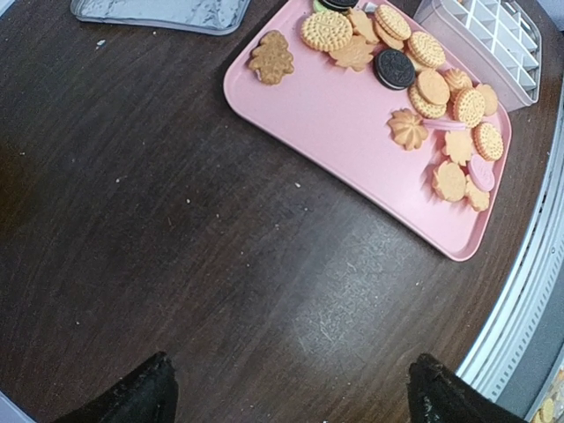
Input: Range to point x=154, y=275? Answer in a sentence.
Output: The camera is 8.7 inches from point x=154, y=275.
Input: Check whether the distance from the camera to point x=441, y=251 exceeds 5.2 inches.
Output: yes
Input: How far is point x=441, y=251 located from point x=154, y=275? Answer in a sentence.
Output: It's about 10.5 inches.
